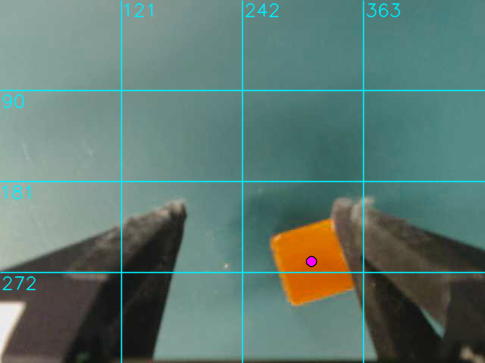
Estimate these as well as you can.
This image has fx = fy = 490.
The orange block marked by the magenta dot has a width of 21 millimetres.
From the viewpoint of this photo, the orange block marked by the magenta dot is 154 millimetres away.
